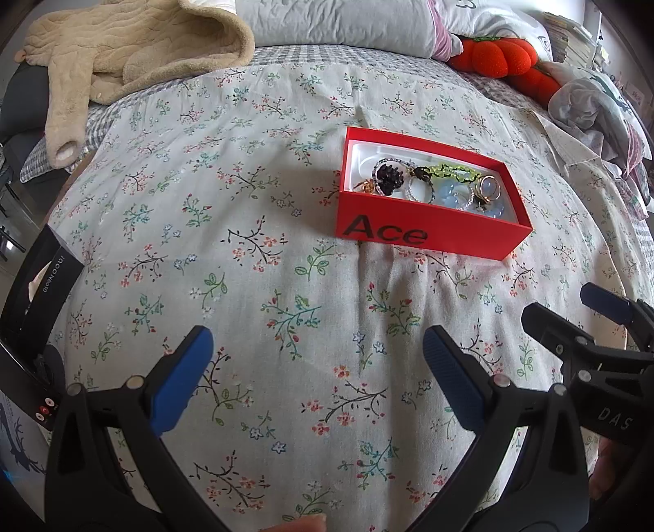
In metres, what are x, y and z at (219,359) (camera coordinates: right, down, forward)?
(-0.073, 0.076, 0.170)

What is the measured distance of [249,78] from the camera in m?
0.365

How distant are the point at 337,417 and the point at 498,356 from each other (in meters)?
0.140

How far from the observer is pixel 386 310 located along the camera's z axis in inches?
7.66

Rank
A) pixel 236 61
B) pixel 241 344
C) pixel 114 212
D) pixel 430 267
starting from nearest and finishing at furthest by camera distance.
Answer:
1. pixel 241 344
2. pixel 430 267
3. pixel 114 212
4. pixel 236 61

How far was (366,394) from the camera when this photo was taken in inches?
6.23

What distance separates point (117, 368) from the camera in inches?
5.95

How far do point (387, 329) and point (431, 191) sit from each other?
0.409 ft

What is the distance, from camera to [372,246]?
219 millimetres

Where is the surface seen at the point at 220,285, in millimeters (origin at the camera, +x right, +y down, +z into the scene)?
(-80, 22, 199)

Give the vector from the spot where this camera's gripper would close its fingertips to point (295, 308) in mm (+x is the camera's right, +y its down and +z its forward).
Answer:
(-16, 4, 62)

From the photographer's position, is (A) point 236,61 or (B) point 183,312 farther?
(A) point 236,61

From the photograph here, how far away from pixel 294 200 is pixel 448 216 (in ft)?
0.475

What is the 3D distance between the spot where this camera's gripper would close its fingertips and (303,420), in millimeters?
77

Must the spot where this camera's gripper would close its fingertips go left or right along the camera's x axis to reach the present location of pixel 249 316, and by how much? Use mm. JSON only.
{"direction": "left", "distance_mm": 52}

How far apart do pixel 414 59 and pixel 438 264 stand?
65.8 centimetres

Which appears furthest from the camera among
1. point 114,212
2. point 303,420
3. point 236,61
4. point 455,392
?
point 236,61

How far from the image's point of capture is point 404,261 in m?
0.205

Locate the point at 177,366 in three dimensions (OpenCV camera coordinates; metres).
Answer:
(-0.049, 0.038, 0.073)

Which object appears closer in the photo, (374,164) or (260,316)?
(260,316)

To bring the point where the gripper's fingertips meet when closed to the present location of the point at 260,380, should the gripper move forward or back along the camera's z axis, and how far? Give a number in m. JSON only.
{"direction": "forward", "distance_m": 0.031}

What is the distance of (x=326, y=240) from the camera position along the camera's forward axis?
0.741ft

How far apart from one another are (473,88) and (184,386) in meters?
0.697

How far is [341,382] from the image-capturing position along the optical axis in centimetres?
16.3

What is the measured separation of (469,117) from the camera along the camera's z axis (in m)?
0.353

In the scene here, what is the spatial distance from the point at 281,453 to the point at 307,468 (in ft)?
0.068

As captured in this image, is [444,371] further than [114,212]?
No
